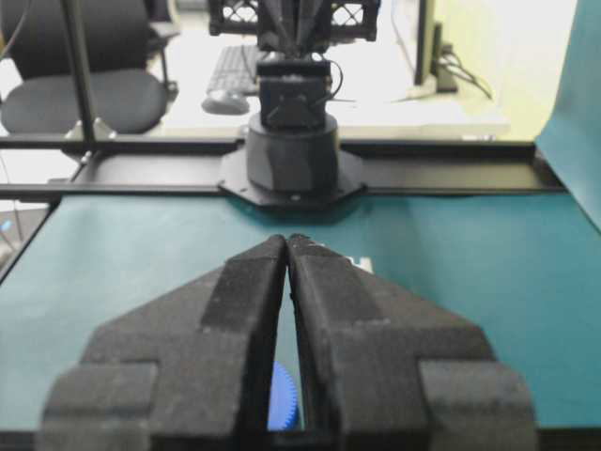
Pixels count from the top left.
1. Estimate, in the real 3D scene, the distance from the spot at (x=210, y=172) to the spot at (x=272, y=191).
[A] 16 cm
[B] 7 cm
A
2. Estimate, in the real 3D scene, the distance from the spot at (x=90, y=213) to the spot at (x=245, y=266).
[A] 77 cm
[B] 45 cm
[C] 26 cm
[D] 132 cm
A
3. Estimate, in the real 3D scene, the distance from the spot at (x=220, y=411) to the spot at (x=532, y=208).
[A] 136 cm
[B] 87 cm
B
4. Where along the depth axis is the spot at (x=532, y=208), counting from the camera?
[A] 41 cm
[B] 86 cm
[C] 382 cm
[D] 182 cm
B
5. nearer the camera? the spot at (x=220, y=411) or the spot at (x=210, y=172)
[A] the spot at (x=210, y=172)
[B] the spot at (x=220, y=411)
B
6. Can you tell how far the spot at (x=90, y=213) is from the camera?
[A] 316 cm
[B] 84 cm
[C] 163 cm
[D] 43 cm
B
7. In terms of distance from the camera, does the spot at (x=469, y=87) exceed the spot at (x=245, y=266)?
[A] No
[B] Yes
B
8. Determine whether the spot at (x=272, y=191) is located at a distance greater than 200 cm from the camera.
[A] No
[B] Yes
A
